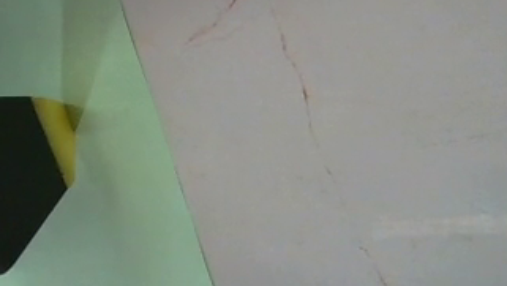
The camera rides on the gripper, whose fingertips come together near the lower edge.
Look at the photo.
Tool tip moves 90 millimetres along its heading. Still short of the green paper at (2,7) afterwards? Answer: yep
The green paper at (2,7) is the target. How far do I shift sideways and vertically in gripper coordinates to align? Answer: left: 107 millimetres / down: 25 millimetres
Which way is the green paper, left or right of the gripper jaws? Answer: left
